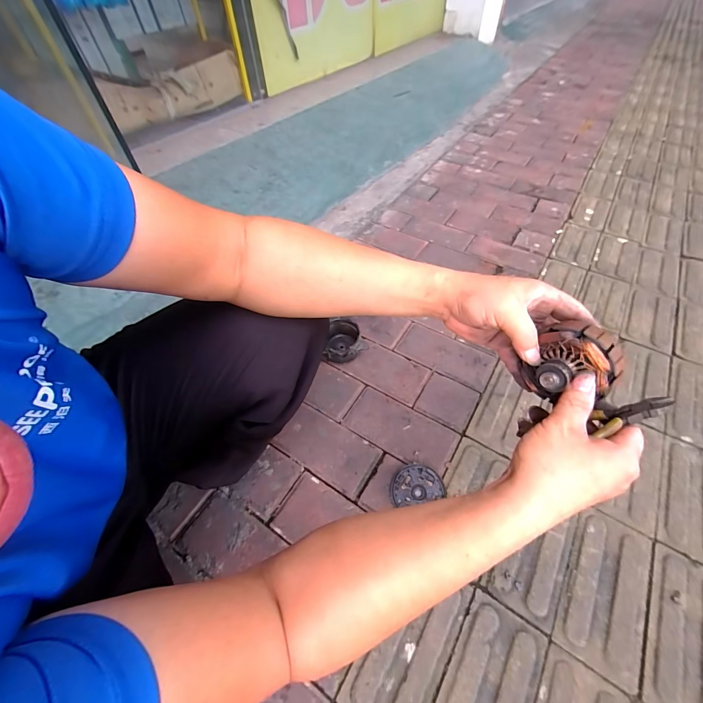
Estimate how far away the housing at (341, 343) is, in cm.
79.7
